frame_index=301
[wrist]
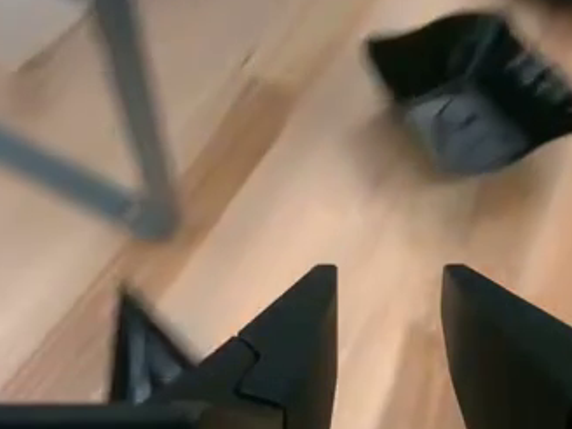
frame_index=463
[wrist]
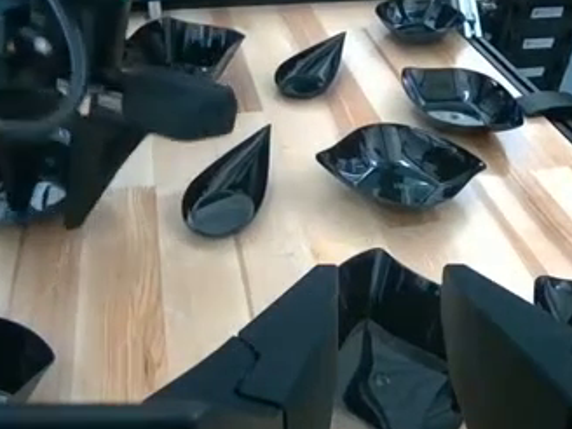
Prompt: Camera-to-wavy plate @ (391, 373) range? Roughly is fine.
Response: approximately 0.27 metres

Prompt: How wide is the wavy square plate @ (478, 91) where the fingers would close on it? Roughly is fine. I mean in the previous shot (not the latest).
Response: approximately 0.07 metres

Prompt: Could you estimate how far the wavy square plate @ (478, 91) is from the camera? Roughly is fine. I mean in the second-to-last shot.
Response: approximately 0.30 metres

